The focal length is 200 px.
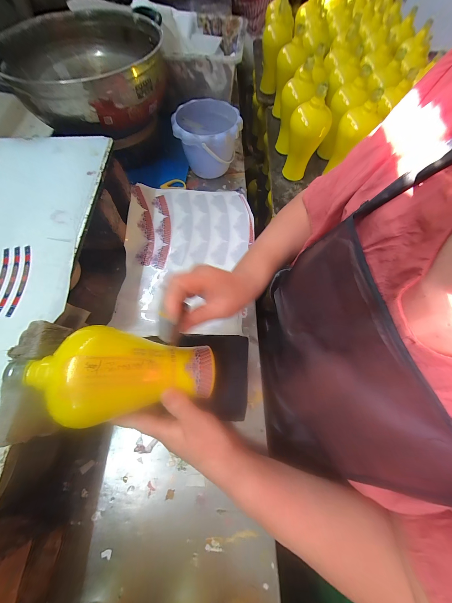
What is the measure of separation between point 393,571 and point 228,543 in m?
0.188

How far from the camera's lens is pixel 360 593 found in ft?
0.634

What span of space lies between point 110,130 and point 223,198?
0.268 metres

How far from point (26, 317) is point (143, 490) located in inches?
11.33

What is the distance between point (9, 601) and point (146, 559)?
133 millimetres

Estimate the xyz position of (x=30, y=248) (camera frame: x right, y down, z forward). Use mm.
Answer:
(-284, -77, 293)

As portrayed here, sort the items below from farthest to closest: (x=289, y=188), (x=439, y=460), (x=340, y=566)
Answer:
1. (x=289, y=188)
2. (x=340, y=566)
3. (x=439, y=460)

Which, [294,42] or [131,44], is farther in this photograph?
[294,42]

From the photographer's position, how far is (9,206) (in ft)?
1.050

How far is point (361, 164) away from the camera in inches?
8.09

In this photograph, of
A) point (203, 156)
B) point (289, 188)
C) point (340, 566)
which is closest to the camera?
point (340, 566)

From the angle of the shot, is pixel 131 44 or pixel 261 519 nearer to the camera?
pixel 261 519

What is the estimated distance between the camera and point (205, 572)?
26.1 cm

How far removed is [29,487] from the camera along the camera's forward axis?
10.90 inches

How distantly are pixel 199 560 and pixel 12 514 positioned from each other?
0.826 feet

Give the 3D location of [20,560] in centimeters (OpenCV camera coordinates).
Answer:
(-21.5, 27.0, 21.0)

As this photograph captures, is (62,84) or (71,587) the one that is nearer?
(71,587)

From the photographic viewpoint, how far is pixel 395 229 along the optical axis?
17.7cm

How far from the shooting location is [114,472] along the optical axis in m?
0.299

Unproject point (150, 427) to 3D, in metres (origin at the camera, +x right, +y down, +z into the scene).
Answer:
(-0.088, 0.146, 0.234)

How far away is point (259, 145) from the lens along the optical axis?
1.231m

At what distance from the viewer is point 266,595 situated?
0.833ft

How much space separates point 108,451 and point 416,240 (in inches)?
18.20
